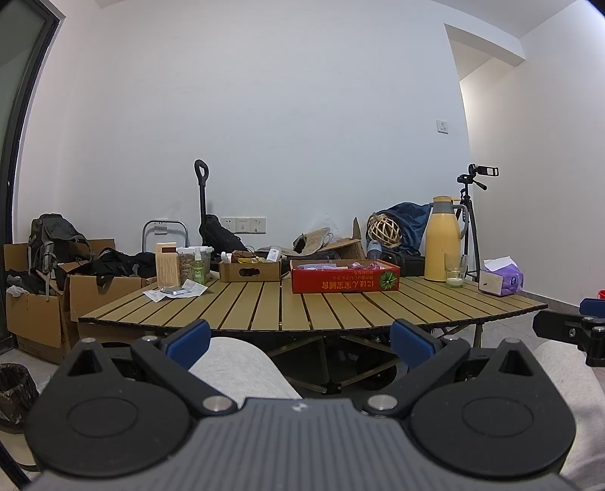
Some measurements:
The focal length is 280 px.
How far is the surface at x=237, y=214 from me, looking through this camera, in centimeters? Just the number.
153.3

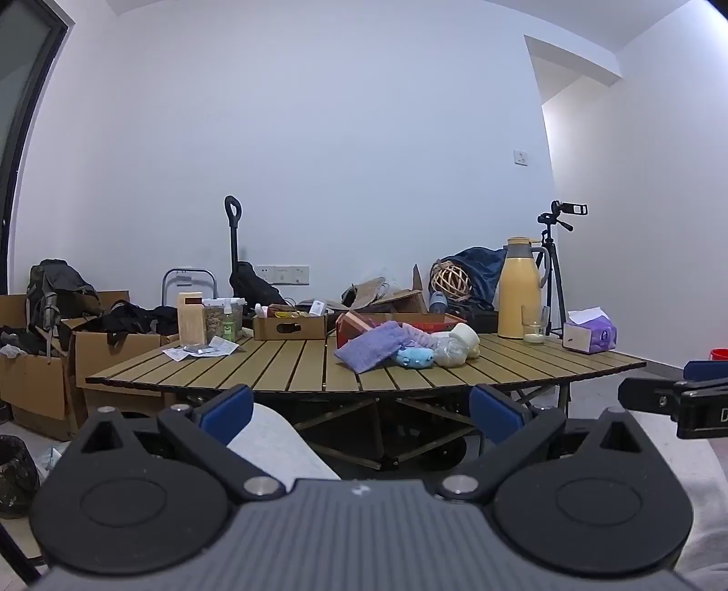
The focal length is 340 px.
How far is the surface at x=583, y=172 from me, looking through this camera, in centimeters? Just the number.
238.2

